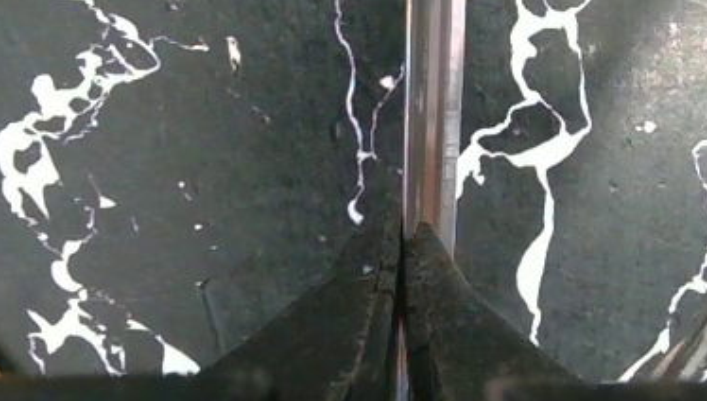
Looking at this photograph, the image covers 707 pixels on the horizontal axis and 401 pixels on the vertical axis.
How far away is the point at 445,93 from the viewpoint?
0.19 meters

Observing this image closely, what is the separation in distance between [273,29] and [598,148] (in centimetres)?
8.1

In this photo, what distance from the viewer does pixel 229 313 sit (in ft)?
0.75

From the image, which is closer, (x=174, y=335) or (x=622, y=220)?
(x=622, y=220)

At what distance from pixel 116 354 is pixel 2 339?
3.4 centimetres

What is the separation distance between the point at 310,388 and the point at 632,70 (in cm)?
13.0

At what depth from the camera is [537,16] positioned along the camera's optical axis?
0.18 meters

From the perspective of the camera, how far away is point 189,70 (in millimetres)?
197

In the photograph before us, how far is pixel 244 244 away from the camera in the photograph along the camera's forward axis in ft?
0.71

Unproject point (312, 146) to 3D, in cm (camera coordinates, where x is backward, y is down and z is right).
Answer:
(-20.1, -1.3, -1.0)

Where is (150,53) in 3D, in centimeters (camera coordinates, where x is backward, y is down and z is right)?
(-19.7, -3.5, -4.8)

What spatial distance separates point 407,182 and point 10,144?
10.3 centimetres

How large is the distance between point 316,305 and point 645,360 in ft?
0.45

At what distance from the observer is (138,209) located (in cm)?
21.8

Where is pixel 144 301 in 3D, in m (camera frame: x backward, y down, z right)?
(-0.231, 0.027, -0.057)

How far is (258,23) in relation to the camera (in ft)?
0.62

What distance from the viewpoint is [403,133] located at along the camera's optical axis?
0.20m

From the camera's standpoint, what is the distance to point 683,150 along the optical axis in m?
0.18

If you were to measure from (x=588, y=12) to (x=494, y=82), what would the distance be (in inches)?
1.04
